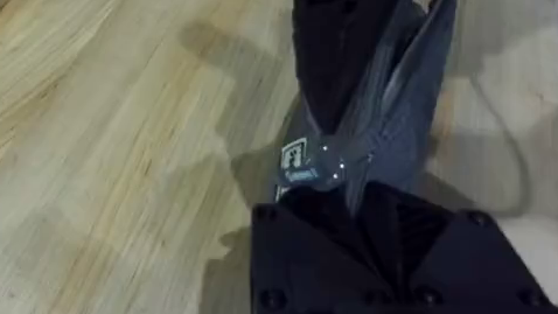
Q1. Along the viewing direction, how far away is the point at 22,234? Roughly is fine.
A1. 23 cm

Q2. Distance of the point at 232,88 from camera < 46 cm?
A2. yep

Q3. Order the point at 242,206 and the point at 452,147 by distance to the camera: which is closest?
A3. the point at 242,206

